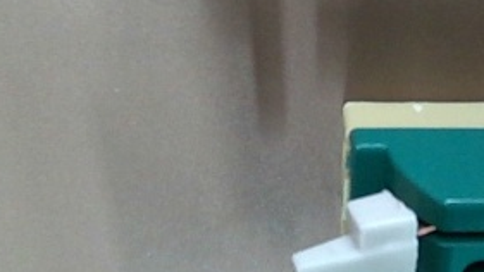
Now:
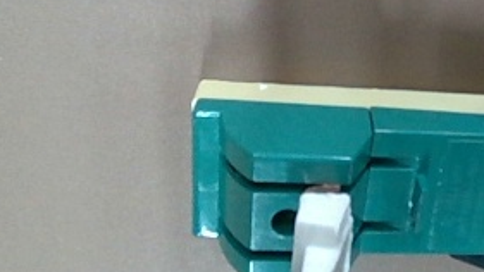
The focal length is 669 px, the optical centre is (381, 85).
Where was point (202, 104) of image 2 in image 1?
[359, 134]
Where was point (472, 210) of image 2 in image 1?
out of view
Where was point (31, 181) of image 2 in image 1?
[152, 224]
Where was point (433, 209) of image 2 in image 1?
out of view
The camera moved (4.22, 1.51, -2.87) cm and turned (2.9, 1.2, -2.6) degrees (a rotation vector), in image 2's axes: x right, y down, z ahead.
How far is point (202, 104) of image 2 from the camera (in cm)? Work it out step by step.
In image 1: (359, 134)
Lens distortion: small
With the camera's turn undone = (359, 134) rotated by (-2.9, -1.2, 2.6) degrees = (342, 167)
Parallax in x = 342 - 202 = 140 px
Pixels from centre = 342 - 381 = -39 px
Depth = (focal length * move right - pixels from centre * move ahead) / parallax = (669 * 4.22 - (-39) * (-2.87)) / 140 = (2823.18 - 111.93) / 140 = 2711.25 / 140 = 19.4 cm
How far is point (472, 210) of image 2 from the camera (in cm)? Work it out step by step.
In image 1: out of view, so can't triangulate
Estimated depth ~ 20.3 cm
